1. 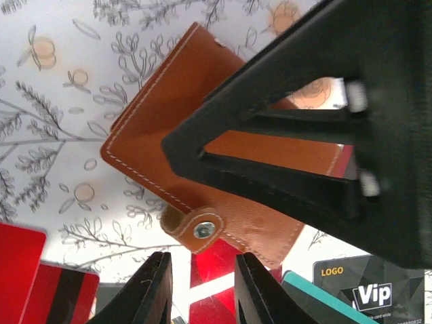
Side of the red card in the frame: left.
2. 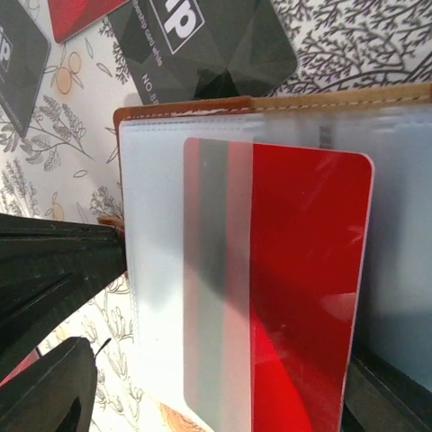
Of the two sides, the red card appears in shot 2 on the right.
